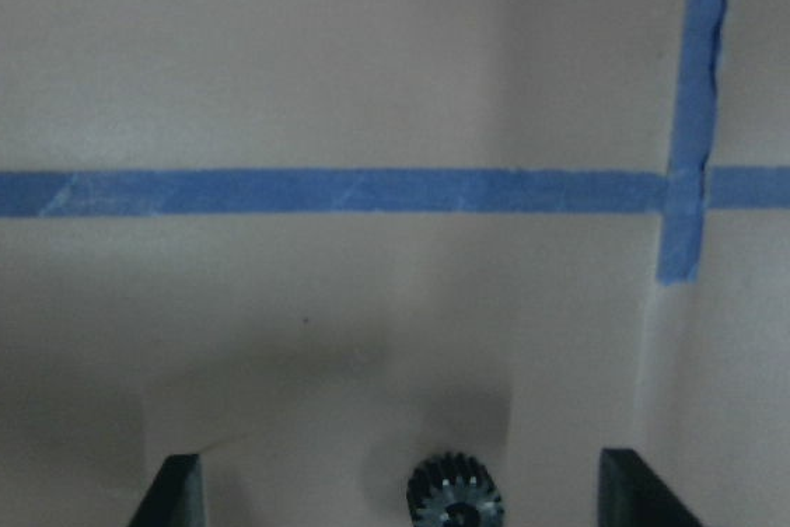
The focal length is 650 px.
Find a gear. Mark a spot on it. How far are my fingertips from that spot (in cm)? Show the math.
Where the fingertips would meet: at (395, 465), depth ≈ 16.0 cm
Gear: at (455, 502), depth ≈ 15.4 cm
Forward = object depth − fingertip depth = 15.4 − 16.0 = -0.6 cm
Right of the fingertips ≈ 1.4 cm
Down from the fingertips ≈ 0.6 cm
Distance = √(forward² + right² + down²) = √((-0.6)² + 1.4² + 0.6²) = 1.6 cm
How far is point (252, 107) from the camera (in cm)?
13.9
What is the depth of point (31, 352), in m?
0.148
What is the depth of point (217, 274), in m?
0.146
